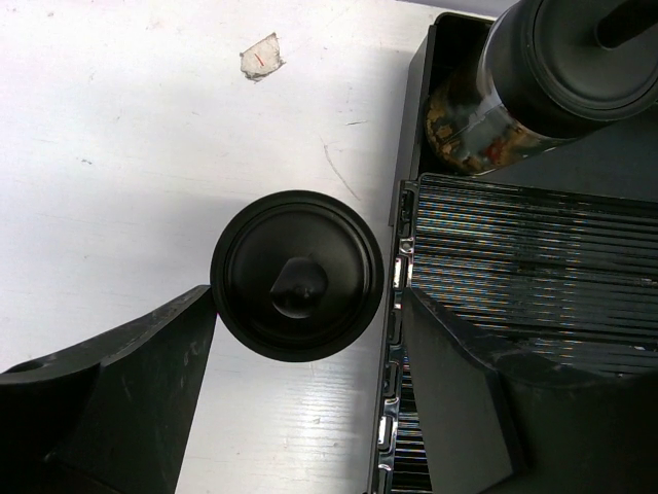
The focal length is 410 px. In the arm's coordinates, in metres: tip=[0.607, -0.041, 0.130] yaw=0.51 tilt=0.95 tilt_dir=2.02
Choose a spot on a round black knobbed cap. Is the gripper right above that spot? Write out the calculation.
Round black knobbed cap: pixel (298, 268)
Where the gripper would land: (306, 296)
Error right in the image ≈ -0.004 m
Error up in the image ≈ 0.010 m
Image right, in the arm's axes = (cos(yaw), sin(yaw)) = (cos(0.51), sin(0.51)) = (0.873, 0.488)
Image up, in the arm's axes = (-sin(yaw), cos(yaw)) = (-0.488, 0.873)
Move = error right × image right + error up × image up = -0.004 × (0.873, 0.488) + 0.010 × (-0.488, 0.873) = (-0.008, 0.007) m
New position = tip + move = (0.607, -0.041) + (-0.008, 0.007) = (0.599, -0.034) m
Length of the move = √((-0.008)² + 0.007²) = 0.011 m
Lined up (within 0.02 m)? 0.011 < 0.02, so yes
